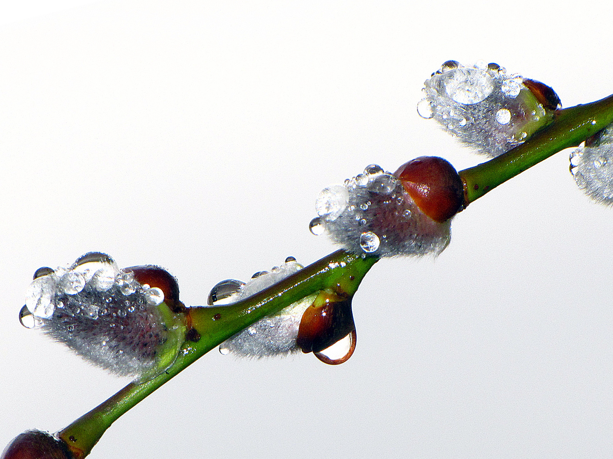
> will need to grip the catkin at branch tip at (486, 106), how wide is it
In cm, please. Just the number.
0.7
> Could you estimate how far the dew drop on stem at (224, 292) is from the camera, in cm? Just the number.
8.6
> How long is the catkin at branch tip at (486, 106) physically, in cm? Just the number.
1.1
